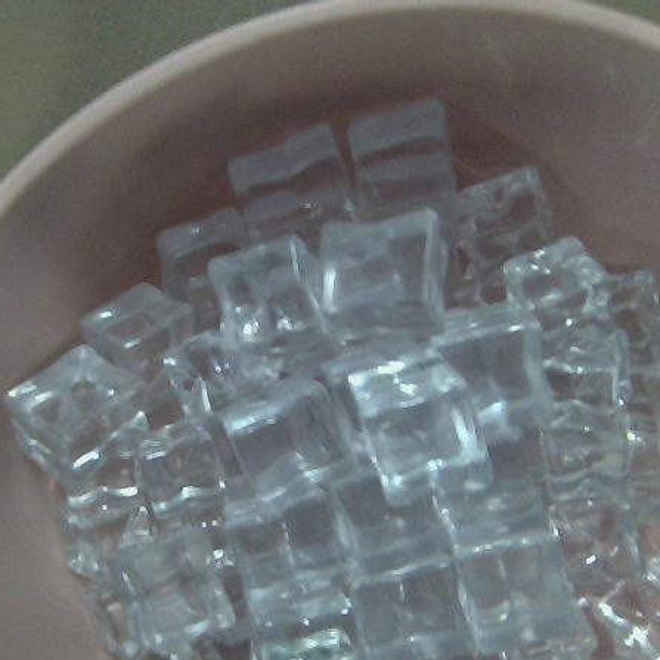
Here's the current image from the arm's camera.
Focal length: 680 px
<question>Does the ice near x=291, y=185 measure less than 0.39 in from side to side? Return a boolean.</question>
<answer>False</answer>
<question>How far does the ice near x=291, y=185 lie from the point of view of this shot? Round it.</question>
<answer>About 0.15 m.</answer>
